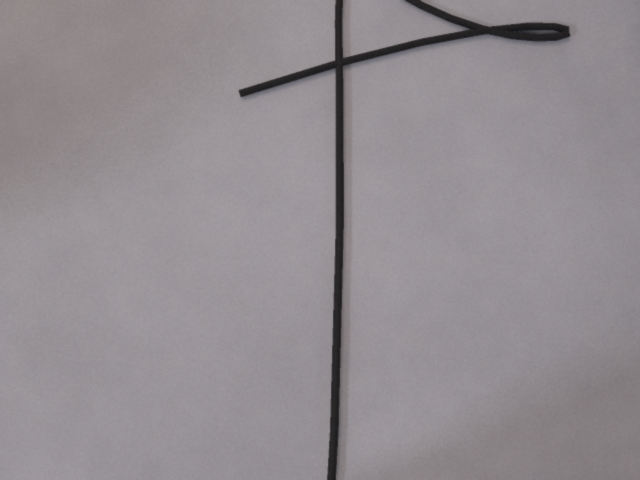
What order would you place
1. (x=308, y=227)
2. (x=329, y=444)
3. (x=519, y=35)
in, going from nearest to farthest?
1. (x=329, y=444)
2. (x=308, y=227)
3. (x=519, y=35)

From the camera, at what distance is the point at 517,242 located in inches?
11.94

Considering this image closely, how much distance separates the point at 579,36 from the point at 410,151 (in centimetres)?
8.7

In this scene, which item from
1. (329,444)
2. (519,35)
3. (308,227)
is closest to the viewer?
(329,444)

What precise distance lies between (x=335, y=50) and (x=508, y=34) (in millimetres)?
70

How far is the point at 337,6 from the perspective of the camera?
323 millimetres

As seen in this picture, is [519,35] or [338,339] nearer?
[338,339]

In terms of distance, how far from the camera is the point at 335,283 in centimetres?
29.4

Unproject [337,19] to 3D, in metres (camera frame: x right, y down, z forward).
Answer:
(0.007, -0.088, 0.321)

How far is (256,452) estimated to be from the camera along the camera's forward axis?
0.280 metres

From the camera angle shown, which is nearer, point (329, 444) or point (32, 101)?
point (329, 444)

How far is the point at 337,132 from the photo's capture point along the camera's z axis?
309mm

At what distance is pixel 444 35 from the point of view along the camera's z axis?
0.321 m

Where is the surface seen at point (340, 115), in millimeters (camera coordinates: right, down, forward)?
(8, -48, 310)

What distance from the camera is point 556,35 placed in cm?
32.3

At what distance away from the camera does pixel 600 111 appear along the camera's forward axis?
1.045 feet

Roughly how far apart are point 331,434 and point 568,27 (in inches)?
7.32

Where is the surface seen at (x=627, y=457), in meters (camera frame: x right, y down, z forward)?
(0.108, 0.077, 0.284)

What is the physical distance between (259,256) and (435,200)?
2.76 inches

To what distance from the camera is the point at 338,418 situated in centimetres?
28.2

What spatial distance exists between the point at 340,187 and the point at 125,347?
0.320 ft

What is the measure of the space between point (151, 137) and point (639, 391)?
0.203 metres

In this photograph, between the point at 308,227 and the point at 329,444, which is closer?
the point at 329,444
